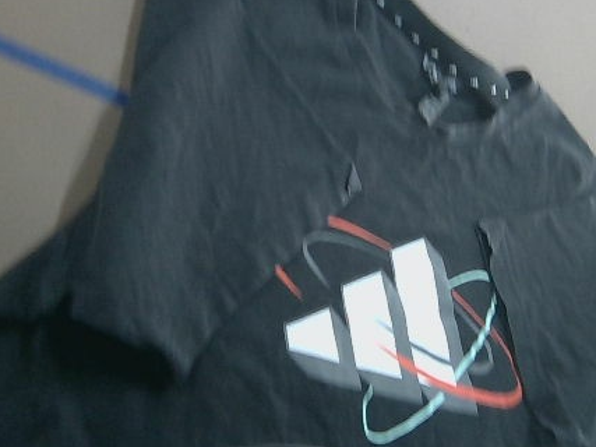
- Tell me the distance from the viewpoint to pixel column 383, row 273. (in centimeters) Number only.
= 44.5
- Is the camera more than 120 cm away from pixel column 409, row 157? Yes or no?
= No.
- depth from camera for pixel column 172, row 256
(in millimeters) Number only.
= 362
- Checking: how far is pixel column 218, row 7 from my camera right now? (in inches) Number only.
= 16.7
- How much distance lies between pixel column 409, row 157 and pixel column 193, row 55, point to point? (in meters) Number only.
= 0.178
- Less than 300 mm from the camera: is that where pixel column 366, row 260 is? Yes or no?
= No.
